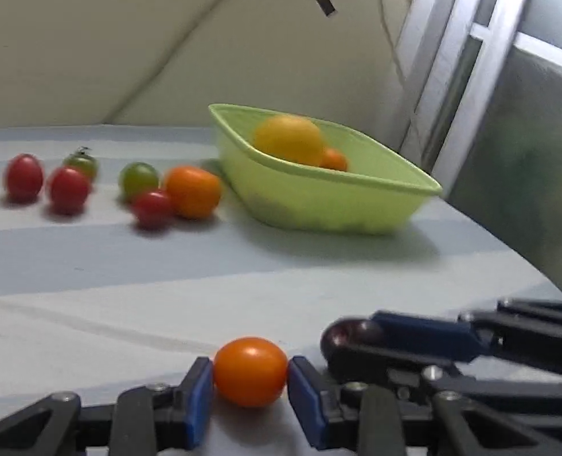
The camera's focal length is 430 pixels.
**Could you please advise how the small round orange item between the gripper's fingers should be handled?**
Gently, with a light grip.

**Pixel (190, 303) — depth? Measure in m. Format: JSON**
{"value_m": 0.208}

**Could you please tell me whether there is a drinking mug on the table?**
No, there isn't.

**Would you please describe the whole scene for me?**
A black gripper with blue fingertips is reaching over a table covered with a pale striped cloth, with a small round orange item between its fingers. Several small red, green and orange fruits or vegetables sit farther back on the left. Beside them is a light green basket holding a yellow-orange item and an orange one, with a plain wall and a window-like frame behind.

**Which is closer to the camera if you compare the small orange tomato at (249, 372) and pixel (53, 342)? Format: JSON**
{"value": "small orange tomato at (249, 372)"}

